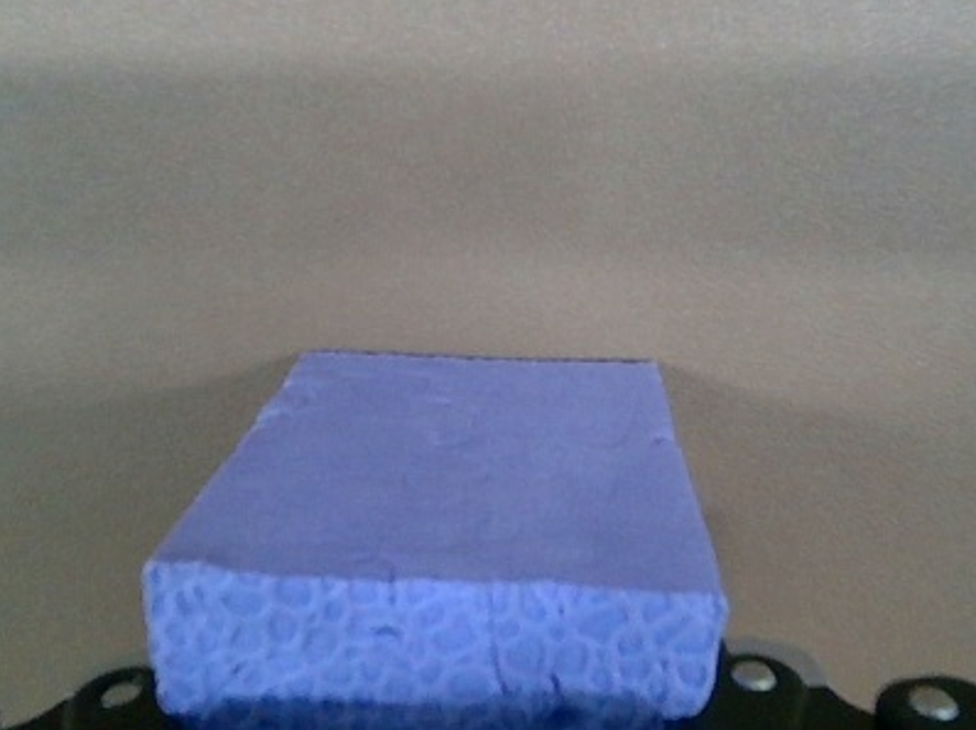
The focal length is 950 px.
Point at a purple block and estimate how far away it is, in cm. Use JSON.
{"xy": [430, 530], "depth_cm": 10.4}
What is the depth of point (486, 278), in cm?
15.5
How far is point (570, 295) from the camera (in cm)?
15.7
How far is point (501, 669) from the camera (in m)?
0.097
